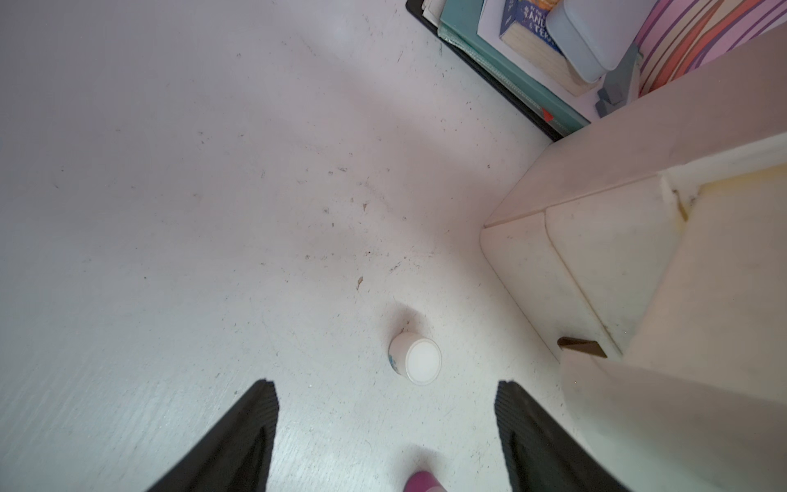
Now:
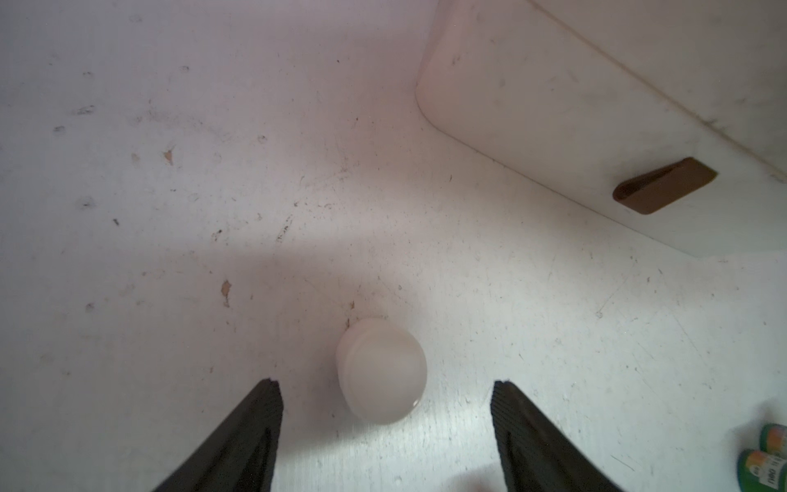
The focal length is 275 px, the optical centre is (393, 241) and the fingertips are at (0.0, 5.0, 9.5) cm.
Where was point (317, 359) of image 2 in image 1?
[382, 339]
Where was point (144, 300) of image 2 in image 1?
[327, 266]
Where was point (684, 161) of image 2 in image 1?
[593, 342]
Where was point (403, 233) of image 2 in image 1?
[445, 300]
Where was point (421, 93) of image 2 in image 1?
[484, 235]
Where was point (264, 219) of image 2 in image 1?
[389, 257]
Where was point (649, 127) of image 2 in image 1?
[581, 316]
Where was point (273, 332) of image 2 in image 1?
[369, 314]
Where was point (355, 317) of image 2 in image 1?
[407, 329]
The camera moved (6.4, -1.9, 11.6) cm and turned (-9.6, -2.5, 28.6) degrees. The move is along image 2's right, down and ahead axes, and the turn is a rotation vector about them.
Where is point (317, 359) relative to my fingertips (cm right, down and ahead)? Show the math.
In image 1: (382, 339)
Lens distortion: small
Corrected for the turn = (382, 339) rotated by (9.6, 2.5, -28.6) degrees = (429, 282)
Shift in x = 429 - 317 = 112 px
Pixels from centre = 429 - 393 = 36 px
Depth = (focal length * move right - pixels from centre * move ahead) / shift = (275 * 6.4 - 36 * 11.6) / 112 = (1760 - 417.6) / 112 = 1342.4 / 112 = 12.0 cm
Right of the camera: about -3.3 cm
Down from the camera: about 4.8 cm
From the fingertips = (right, down, depth) - fingertips = (-3.3, 4.8, 12.0) - (0.0, 5.0, 9.5) = (-3.3, -0.2, 2.5) cm
Is that point where the fingertips would close? no
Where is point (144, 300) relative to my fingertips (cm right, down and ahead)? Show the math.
In image 1: (327, 266)
Lens distortion: small
Corrected for the turn = (327, 266) rotated by (9.6, 2.5, -28.6) degrees = (348, 247)
Shift in x = 348 - 144 = 204 px
Pixels from centre = 348 - 393 = -45 px
Depth = (focal length * move right - pixels from centre * move ahead) / shift = (275 * 6.4 - (-45) * 11.6) / 204 = (1760 - (-522)) / 204 = 2282 / 204 = 11.2 cm
Right of the camera = (x - centre x) * depth / focal length = (144 - 393) * 11.2 / 275 = -10.1 cm
Down from the camera = (y - centre y) * depth / focal length = (300 - 241) * 11.2 / 275 = 2.4 cm
From the fingertips = (right, down, depth) - fingertips = (-10.1, 2.4, 11.2) - (0.0, 5.0, 9.5) = (-10.1, -2.6, 1.7) cm
Is that point where the fingertips would close? no
